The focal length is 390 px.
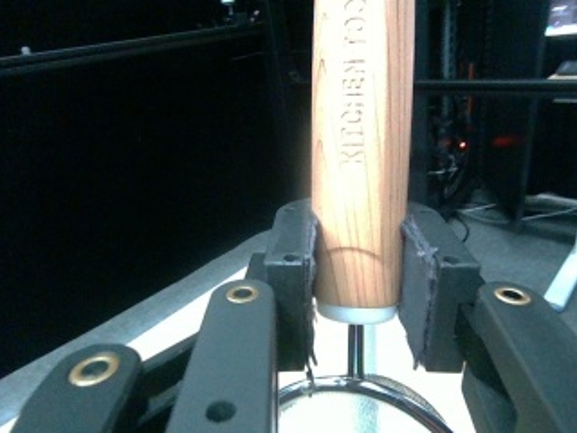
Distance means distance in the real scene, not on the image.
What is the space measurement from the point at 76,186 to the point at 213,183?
473 mm

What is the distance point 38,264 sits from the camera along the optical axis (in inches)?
47.40

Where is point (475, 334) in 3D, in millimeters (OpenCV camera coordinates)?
(35, 22, 71)

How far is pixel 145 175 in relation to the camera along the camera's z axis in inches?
53.02

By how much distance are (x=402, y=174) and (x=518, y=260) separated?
5.687 feet

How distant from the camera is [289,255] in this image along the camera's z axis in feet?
0.263

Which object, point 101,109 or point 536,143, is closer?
point 101,109

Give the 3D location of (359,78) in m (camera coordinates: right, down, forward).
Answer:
(0.017, -0.032, 0.090)

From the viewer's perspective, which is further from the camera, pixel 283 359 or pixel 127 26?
pixel 127 26

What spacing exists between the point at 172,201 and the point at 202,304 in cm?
86.0

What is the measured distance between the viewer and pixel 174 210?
1450 mm

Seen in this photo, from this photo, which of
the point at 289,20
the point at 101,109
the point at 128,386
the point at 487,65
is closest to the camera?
the point at 128,386

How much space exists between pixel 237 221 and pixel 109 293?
1.787 feet

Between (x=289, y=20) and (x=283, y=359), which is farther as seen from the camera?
(x=289, y=20)

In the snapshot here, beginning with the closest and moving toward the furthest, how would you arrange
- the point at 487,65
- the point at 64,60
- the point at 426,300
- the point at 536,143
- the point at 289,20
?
the point at 426,300 → the point at 64,60 → the point at 289,20 → the point at 487,65 → the point at 536,143

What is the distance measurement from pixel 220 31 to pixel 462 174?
139.0cm

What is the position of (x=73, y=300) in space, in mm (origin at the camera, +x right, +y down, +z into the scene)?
(-689, 270, 1297)

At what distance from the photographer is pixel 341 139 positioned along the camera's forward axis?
9.2cm

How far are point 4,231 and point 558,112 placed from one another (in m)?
2.096

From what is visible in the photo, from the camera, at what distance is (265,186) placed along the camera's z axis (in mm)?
1705

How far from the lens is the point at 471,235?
176.9 centimetres

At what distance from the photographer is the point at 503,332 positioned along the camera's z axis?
61mm

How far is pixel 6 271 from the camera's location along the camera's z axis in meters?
1.155
